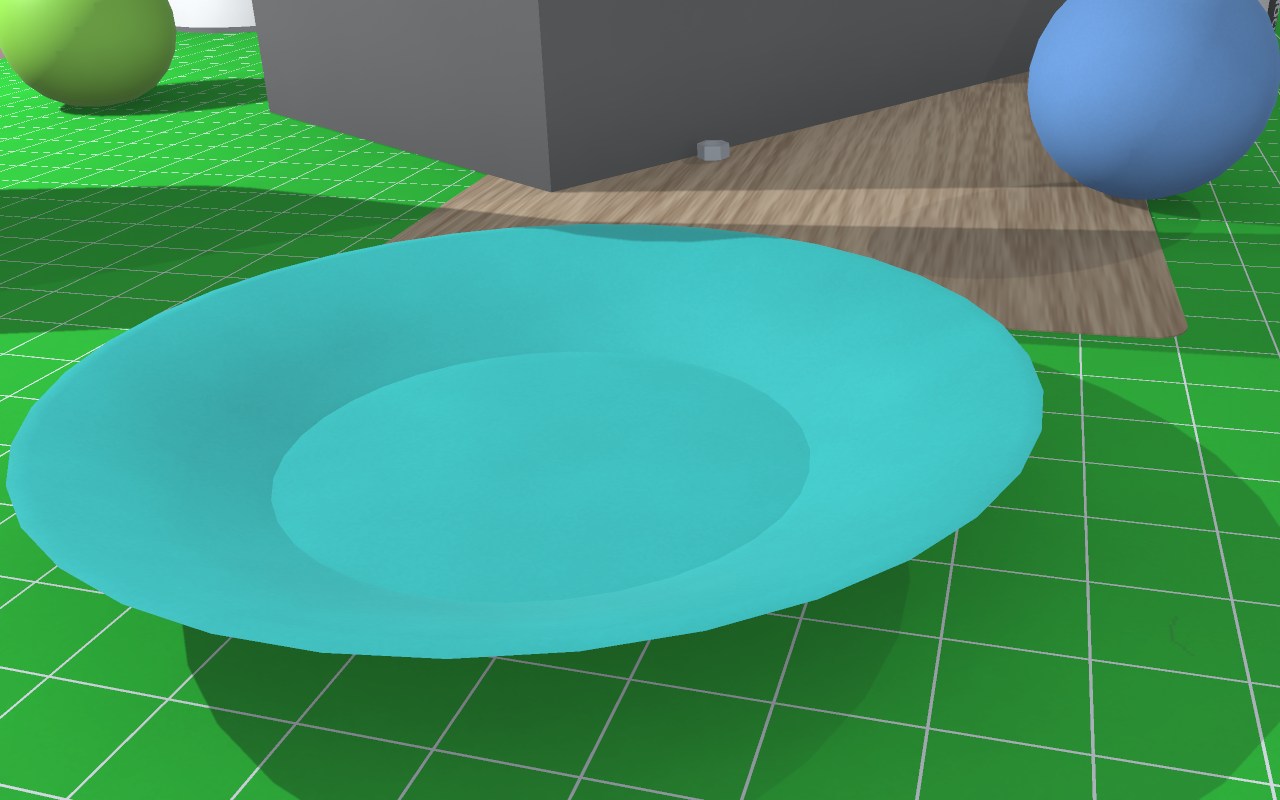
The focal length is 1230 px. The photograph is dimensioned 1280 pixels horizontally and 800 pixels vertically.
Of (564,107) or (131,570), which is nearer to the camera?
(131,570)

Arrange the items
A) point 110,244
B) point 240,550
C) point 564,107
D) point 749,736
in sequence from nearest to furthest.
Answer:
point 749,736, point 240,550, point 110,244, point 564,107

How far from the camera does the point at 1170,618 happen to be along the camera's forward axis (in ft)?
0.572

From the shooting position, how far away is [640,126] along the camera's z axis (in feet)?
1.351

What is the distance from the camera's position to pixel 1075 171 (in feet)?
1.161

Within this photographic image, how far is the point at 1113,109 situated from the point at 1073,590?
19.3 centimetres

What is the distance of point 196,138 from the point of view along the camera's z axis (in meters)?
0.492

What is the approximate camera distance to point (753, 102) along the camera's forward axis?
1.456 feet

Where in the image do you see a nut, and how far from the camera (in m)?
(713, 150), 0.423 m

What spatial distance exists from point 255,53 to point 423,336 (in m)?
0.496

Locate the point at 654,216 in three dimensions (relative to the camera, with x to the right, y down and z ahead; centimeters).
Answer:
(0.4, -5.4, 36.6)

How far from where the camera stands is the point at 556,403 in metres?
0.239

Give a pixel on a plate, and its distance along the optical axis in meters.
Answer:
[525,440], 0.224 meters

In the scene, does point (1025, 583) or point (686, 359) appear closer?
point (1025, 583)

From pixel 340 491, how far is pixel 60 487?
1.74 inches

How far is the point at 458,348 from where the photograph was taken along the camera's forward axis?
0.261 m

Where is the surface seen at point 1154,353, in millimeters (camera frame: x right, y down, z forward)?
(109, -10, 260)

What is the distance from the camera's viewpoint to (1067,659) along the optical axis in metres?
0.167

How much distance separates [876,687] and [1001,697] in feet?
0.052
